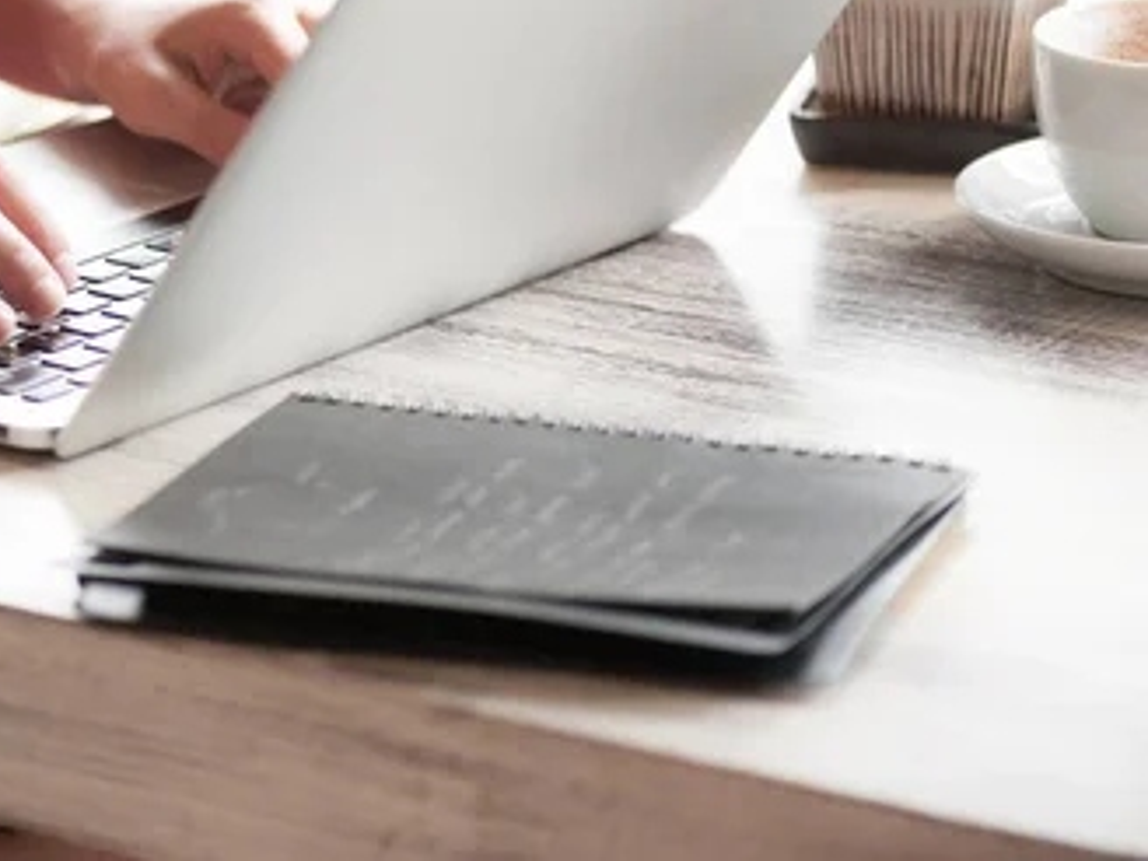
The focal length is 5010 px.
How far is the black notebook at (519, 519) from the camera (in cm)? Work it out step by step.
Endpoints: (123, 513), (892, 569)
True span ≈ 26.2 cm
Span in the image = √((892 − 123)² + (569 − 513)²) = 771 px
Depth = focal length × true span ÷ span in the image = 5010 × 26.2 ÷ 771 = 170.2 cm
